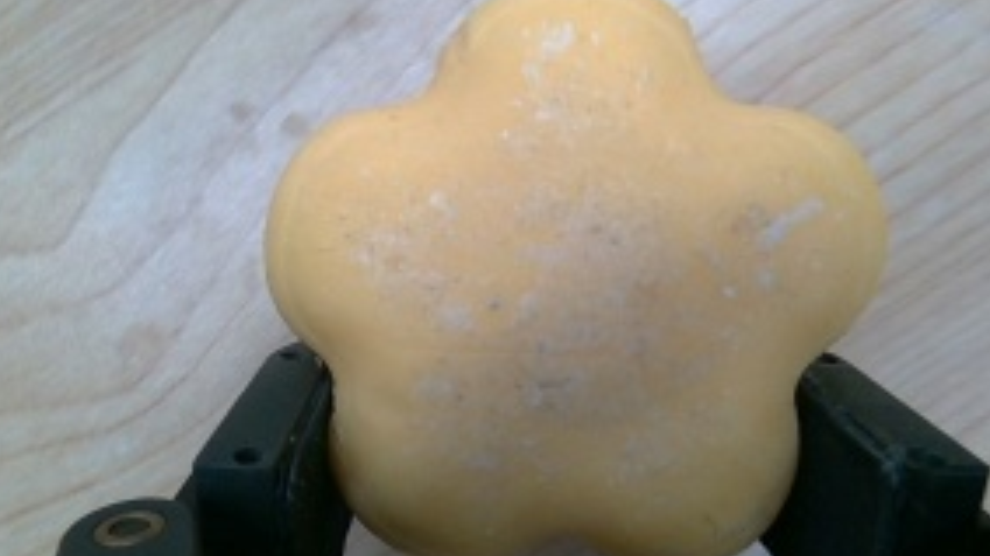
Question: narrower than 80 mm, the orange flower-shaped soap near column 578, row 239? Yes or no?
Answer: Yes.

